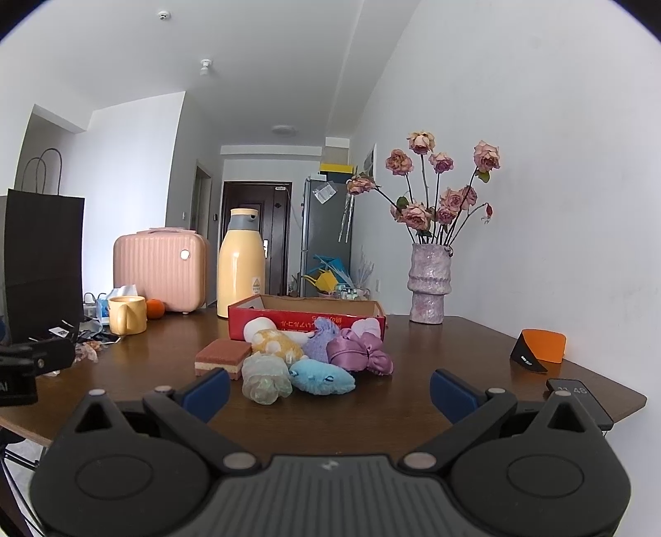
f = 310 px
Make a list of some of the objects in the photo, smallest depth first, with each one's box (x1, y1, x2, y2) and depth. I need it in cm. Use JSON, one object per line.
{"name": "blue plush toy", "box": [290, 359, 355, 395], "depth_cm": 38.1}
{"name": "purple satin scrunchie", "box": [326, 328, 394, 375], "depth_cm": 43.2}
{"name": "brown sponge", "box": [195, 339, 252, 380], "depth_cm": 44.3}
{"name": "yellow mug", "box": [108, 296, 147, 336], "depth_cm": 57.1}
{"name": "red cardboard box", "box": [228, 295, 386, 340], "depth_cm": 61.2}
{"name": "orange fruit", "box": [146, 299, 165, 319], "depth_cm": 74.5}
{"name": "pink suitcase", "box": [113, 228, 209, 313], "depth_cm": 79.8}
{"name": "yellow thermos jug", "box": [217, 208, 265, 318], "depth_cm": 82.0}
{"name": "pink ceramic vase", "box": [407, 244, 452, 324], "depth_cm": 87.5}

